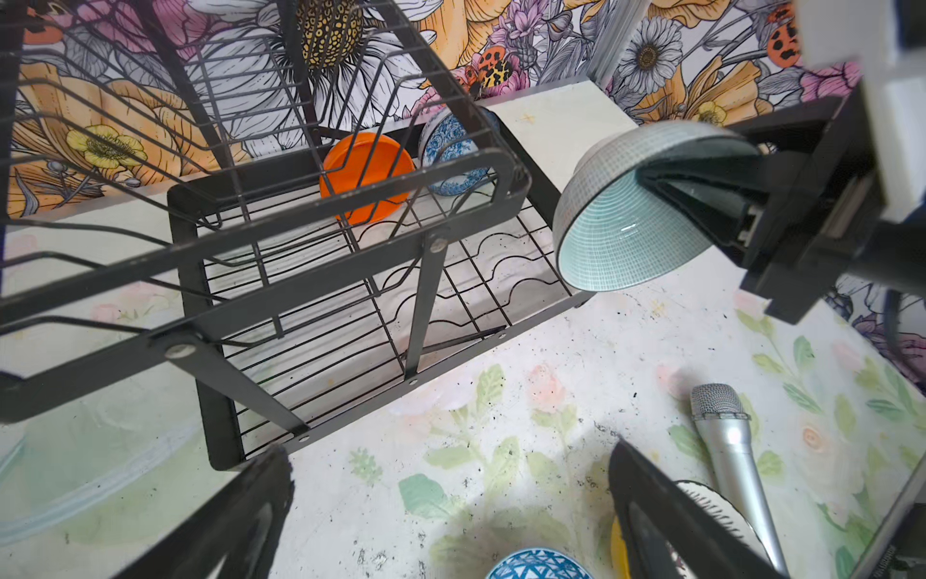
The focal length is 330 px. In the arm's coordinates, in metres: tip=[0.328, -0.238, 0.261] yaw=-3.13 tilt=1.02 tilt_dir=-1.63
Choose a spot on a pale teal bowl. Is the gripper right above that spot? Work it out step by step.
Pale teal bowl: pixel (616, 235)
Spot straight below the gripper: (417, 486)
Offset right in the picture ≈ 0.129 m
Offset up in the picture ≈ 0.140 m
Picture right, in the arm's axes = (cos(yaw), sin(yaw)) = (cos(-3.13), sin(-3.13)) = (-1.000, -0.012)
Picture up, in the arm's axes = (-sin(yaw), cos(yaw)) = (0.012, -1.000)
Move = offset right × picture right + offset up × picture up = 0.129 × (-1.000, -0.012) + 0.140 × (0.012, -1.000) = (-0.127, -0.142) m
Target = tip + move = (0.328, -0.238) + (-0.127, -0.142) = (0.201, -0.380) m
Length of the move = √((-0.127)² + (-0.142)²) = 0.191 m
Lined up (within 0.02 m)? 0.191 ≥ 0.02, so no
